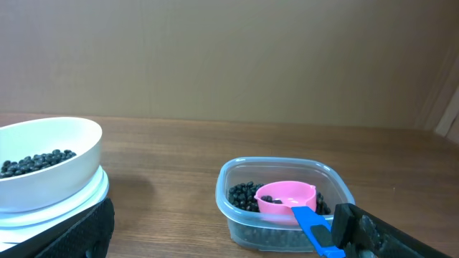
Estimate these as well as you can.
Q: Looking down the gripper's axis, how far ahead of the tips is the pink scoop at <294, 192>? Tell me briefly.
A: About 18 cm, forward only.
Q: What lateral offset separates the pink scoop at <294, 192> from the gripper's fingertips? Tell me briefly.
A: Should be 9 cm to the right.
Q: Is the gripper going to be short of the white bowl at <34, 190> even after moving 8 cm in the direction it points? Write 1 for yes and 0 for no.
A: 1
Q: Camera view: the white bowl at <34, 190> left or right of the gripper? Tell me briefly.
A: Left, judging by the image.
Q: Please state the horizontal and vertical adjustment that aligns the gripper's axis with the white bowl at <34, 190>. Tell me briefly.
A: Shift 22 cm to the left and 10 cm down.
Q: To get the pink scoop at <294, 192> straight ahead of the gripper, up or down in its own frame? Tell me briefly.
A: The gripper should go down.
